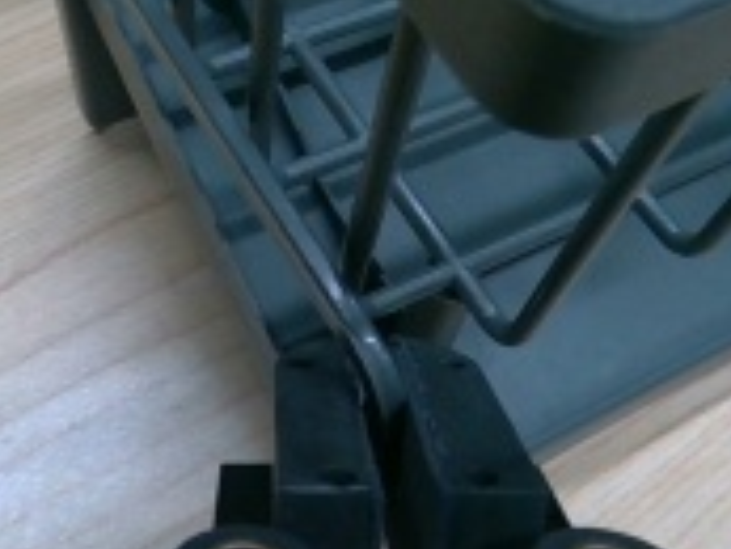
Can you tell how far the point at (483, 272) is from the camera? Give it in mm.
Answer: That's 130 millimetres.
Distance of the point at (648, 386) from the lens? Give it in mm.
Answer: It's about 148 millimetres away.
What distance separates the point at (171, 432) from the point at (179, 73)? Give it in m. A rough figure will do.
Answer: Roughly 0.06 metres.
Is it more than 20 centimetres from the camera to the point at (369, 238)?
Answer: No.
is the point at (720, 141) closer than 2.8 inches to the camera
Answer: No.
